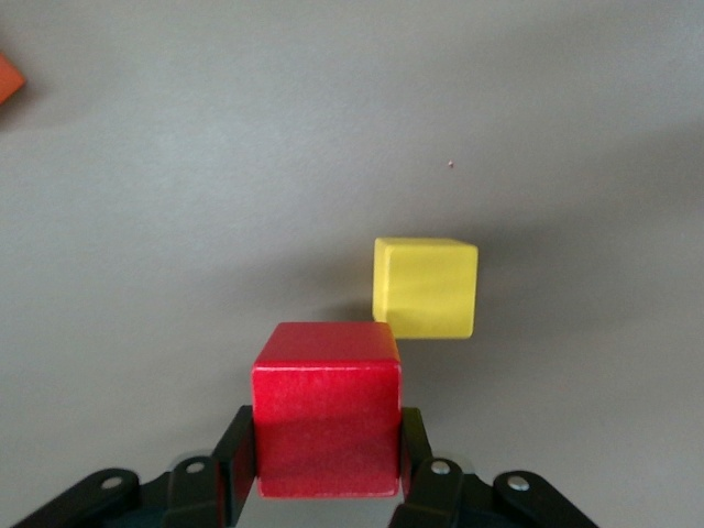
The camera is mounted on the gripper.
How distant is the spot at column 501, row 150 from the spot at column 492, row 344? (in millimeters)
122 millimeters or so.
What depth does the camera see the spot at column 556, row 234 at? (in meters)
0.266 meters, roughly.
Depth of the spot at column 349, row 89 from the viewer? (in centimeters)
Maybe 24.2 centimeters.
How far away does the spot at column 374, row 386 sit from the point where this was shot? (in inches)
5.3 inches, roughly.
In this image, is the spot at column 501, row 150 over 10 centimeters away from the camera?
Yes
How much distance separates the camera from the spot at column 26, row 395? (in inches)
The camera is 10.2 inches from the spot at column 26, row 395.
